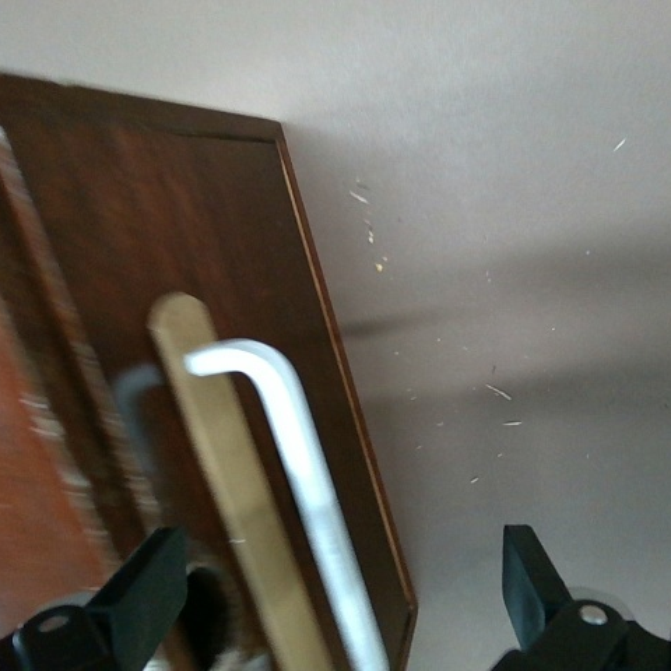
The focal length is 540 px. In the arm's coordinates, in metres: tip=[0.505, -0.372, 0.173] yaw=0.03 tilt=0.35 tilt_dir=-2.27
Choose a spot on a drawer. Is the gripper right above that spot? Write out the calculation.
Drawer: pixel (112, 320)
Where the gripper would land: (432, 343)
Error right in the picture ≈ -0.068 m
Error up in the picture ≈ 0.068 m
Picture right, in the arm's axes = (cos(yaw), sin(yaw)) = (cos(0.03), sin(0.03)) = (1.000, 0.030)
Picture up, in the arm's axes = (-sin(yaw), cos(yaw)) = (-0.030, 1.000)
Move = error right · picture right + error up · picture up = -0.068 · (1.000, 0.030) + 0.068 · (-0.030, 1.000) = (-0.070, 0.066) m
New position = tip + move = (0.505, -0.372) + (-0.070, 0.066) = (0.435, -0.306) m
Length of the move = √((-0.070)² + 0.066²) = 0.096 m
Lined up (within 0.02 m)? 0.096 ≥ 0.02, so no
